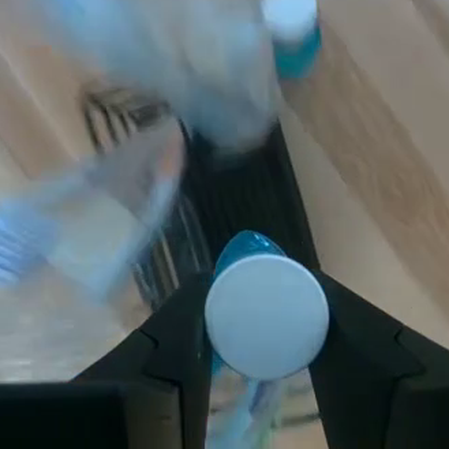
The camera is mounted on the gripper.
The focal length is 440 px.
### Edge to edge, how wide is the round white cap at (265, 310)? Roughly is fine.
2cm.

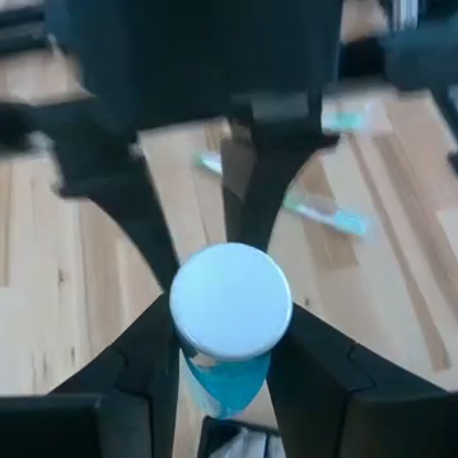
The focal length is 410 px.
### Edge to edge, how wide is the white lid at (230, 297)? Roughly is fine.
2cm.

